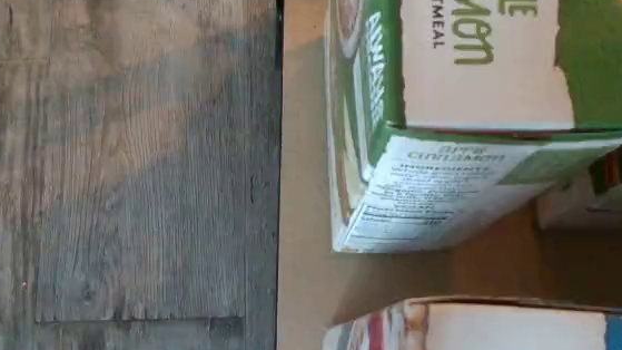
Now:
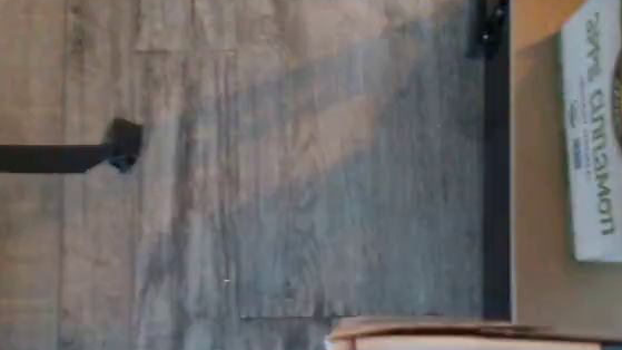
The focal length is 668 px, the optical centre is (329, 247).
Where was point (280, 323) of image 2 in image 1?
[77, 327]
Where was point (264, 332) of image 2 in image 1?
[59, 336]
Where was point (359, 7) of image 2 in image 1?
[174, 18]
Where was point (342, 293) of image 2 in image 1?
[143, 297]
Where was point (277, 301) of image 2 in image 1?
[75, 304]
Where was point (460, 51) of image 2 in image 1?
[269, 60]
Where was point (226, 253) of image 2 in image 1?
[26, 256]
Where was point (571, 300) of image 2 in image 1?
[332, 290]
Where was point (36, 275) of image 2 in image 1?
out of view
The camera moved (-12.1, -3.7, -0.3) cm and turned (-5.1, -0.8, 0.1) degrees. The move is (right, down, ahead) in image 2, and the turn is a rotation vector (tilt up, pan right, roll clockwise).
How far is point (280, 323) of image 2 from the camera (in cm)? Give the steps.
Same point in image 1: (77, 327)
Lens distortion: small
With the camera's turn undone = (77, 327) rotated by (5.1, 0.8, -0.1) degrees = (89, 267)
Parallax in x = 89 − 280 = -191 px
Pixels from centre = 89 − 329 = -240 px
Depth = (focal length × move right − pixels from centre × move ahead) / parallax = (668 × (-12.1) − (-240) × (-0.3)) / (-191) = (-8082.8 − 72) / (-191) = -8154.8 / (-191) = 42.7 cm
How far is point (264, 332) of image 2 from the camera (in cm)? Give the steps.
Same point in image 1: (59, 336)
Lens distortion: small
With the camera's turn undone = (59, 336) rotated by (5.1, 0.8, -0.1) degrees = (72, 276)
Parallax in x = 72 − 264 = -192 px
Pixels from centre = 72 − 329 = -257 px
Depth = (focal length × move right − pixels from centre × move ahead) / parallax = (668 × (-12.1) − (-257) × (-0.3)) / (-192) = (-8082.8 − 77.1) / (-192) = -8159.9 / (-192) = 42.5 cm
